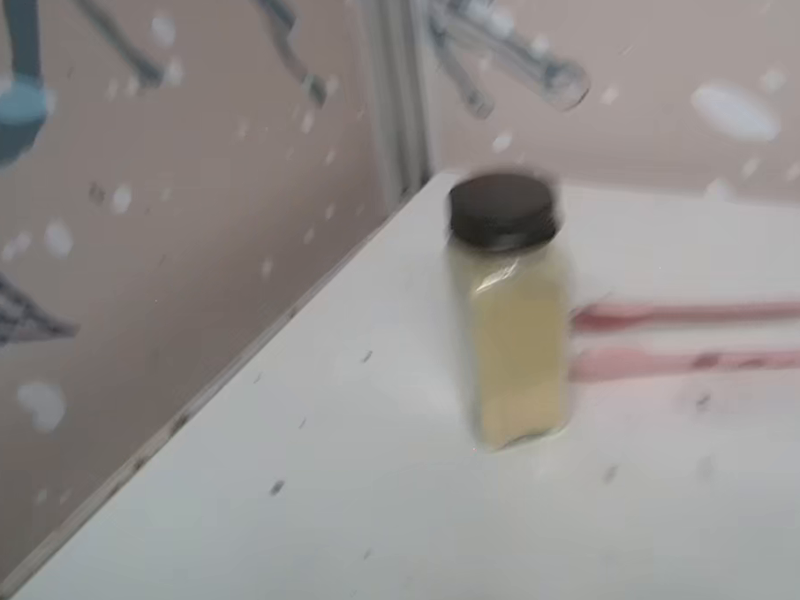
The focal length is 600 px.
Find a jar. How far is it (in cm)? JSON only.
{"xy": [504, 224], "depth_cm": 21.9}
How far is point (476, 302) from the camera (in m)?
0.224
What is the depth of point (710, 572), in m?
0.211
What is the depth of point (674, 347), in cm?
30.8
